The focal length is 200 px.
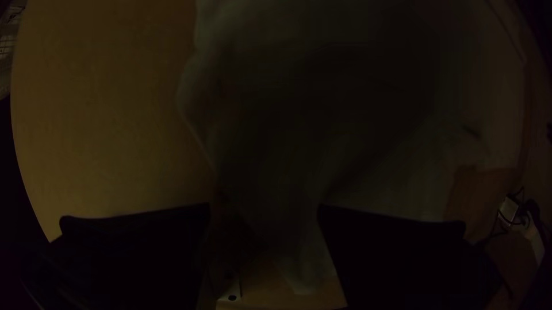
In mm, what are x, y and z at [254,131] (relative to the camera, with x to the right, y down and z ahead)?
(-5, -14, 107)

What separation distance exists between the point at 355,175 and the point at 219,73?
101 mm

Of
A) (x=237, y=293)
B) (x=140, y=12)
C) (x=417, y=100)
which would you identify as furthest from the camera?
(x=237, y=293)

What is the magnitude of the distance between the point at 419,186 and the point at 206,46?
0.584 feet

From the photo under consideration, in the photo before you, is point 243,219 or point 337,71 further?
point 243,219

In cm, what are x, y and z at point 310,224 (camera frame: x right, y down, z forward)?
(3.2, 4.6, 12.9)

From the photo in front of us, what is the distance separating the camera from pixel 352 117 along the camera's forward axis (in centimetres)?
10.5

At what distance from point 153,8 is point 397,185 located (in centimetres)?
20.1

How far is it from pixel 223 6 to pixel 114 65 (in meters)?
0.077

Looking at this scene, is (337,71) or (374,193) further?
(374,193)

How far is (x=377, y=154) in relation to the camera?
11.3cm

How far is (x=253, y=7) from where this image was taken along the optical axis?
0.083 m

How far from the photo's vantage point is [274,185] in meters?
0.118

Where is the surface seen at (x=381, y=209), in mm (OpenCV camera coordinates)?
(88, 39, 126)

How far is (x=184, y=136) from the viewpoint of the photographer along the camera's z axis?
0.349 ft

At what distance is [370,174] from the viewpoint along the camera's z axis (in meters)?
0.118

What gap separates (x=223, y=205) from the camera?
121mm

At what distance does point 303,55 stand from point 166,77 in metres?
0.076

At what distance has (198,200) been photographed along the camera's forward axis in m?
0.119

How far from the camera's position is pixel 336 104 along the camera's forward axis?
103 mm

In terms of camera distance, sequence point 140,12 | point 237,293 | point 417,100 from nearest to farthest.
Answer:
point 140,12
point 417,100
point 237,293

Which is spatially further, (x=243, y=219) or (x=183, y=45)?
(x=243, y=219)

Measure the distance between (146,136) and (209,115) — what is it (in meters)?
0.043
